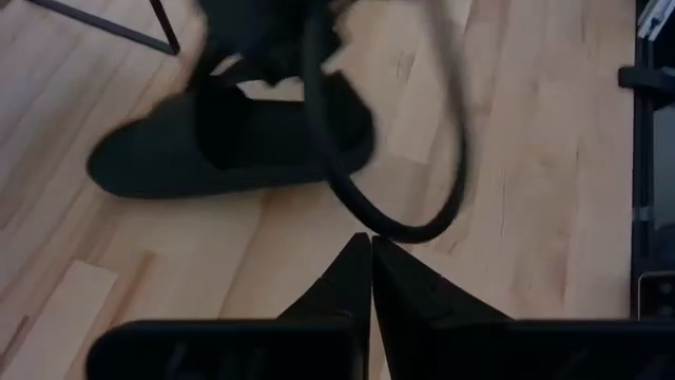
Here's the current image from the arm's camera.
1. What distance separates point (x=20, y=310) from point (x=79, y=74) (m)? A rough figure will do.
Estimated: 0.23 m.
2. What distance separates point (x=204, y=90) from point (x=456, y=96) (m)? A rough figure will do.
Estimated: 0.26 m.
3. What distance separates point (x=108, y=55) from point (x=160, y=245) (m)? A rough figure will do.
Estimated: 0.23 m.
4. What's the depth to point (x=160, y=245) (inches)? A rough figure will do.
Point (x=160, y=245) sits about 12 in away.
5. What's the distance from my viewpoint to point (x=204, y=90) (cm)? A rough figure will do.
Roughly 25 cm from the viewpoint.
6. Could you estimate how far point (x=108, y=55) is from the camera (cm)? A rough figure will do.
That's 36 cm.
